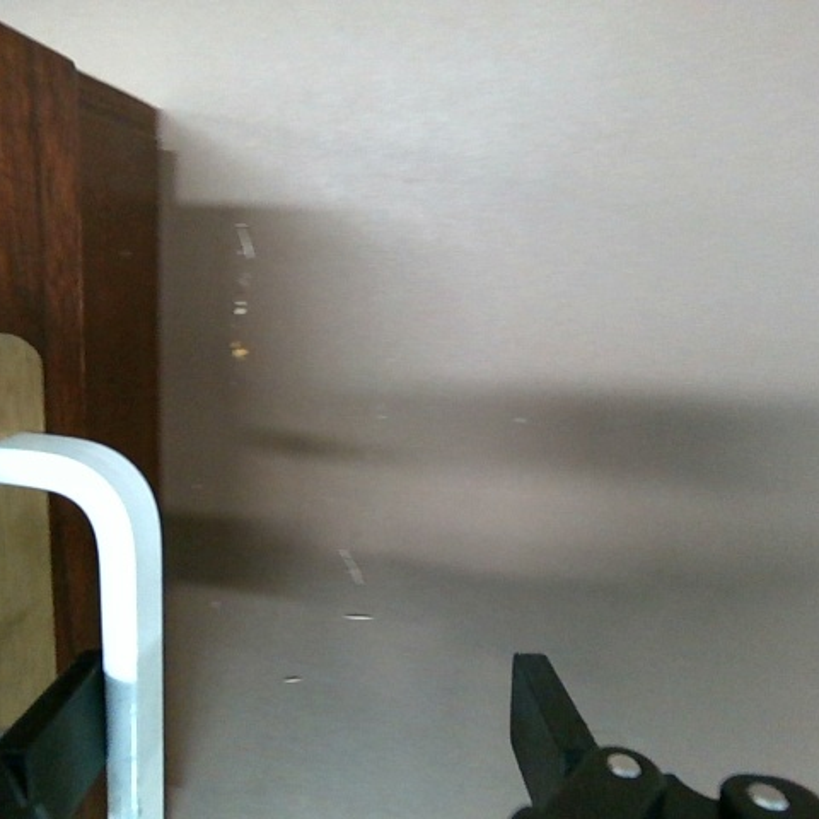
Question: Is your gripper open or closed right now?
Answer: My gripper is open, with its black fingers apart.

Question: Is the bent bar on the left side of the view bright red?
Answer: No, it's white.

Question: sideways and vertical correction to aim the gripper at the white handle at column 125, row 582, in centimeters?
Answer: To center the white handle at column 125, row 582 on the tool axis, the gripper moves 3.8 centimetres left and 3.1 centimetres up.

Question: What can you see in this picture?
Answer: A white bent handle and dark brown wood are on the left, in front of a plain pale surface with shadows and small marks, with black gripper fingers at the bottom.

